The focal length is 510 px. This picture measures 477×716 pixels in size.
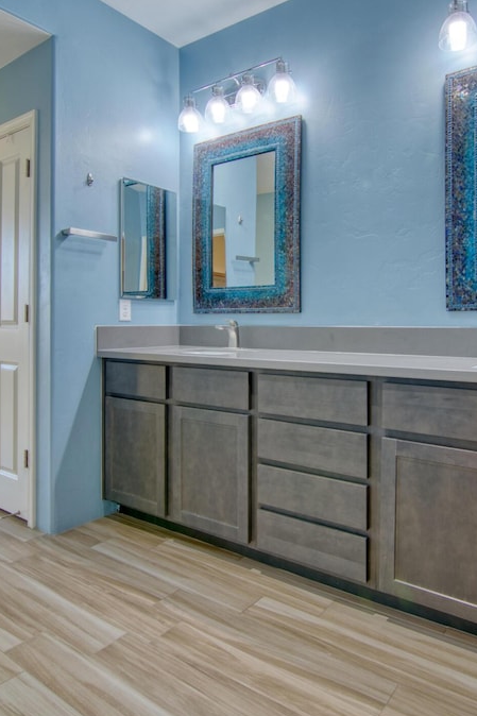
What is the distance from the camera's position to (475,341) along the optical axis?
1.93 metres

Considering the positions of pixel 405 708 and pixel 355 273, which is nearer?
pixel 405 708

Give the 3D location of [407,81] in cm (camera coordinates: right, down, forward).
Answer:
(73, -119, 205)

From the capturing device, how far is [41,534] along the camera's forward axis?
254 centimetres

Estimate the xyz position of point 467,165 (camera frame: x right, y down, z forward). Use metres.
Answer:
(0.92, -0.77, 1.91)

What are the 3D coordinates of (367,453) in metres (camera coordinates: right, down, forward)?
(0.44, 0.32, 1.73)

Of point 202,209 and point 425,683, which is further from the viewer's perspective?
point 202,209

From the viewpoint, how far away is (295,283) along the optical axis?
8.05 ft

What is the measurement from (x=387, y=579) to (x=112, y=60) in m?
2.72

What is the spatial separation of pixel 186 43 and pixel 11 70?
3.18ft

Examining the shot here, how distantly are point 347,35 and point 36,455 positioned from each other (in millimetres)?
2476

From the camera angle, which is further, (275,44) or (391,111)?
(275,44)

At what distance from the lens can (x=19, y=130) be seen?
2.56 m

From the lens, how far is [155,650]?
64.5 inches

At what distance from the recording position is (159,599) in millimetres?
1922

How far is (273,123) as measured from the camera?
8.22 feet

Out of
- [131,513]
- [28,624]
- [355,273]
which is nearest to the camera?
[28,624]

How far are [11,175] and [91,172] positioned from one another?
1.44ft

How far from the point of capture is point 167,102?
2.89 m

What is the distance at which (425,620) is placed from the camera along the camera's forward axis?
5.65 ft

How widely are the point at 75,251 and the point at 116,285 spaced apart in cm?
28

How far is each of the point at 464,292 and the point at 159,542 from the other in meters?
1.73

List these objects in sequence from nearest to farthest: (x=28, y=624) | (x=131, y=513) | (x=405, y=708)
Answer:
(x=405, y=708) → (x=28, y=624) → (x=131, y=513)
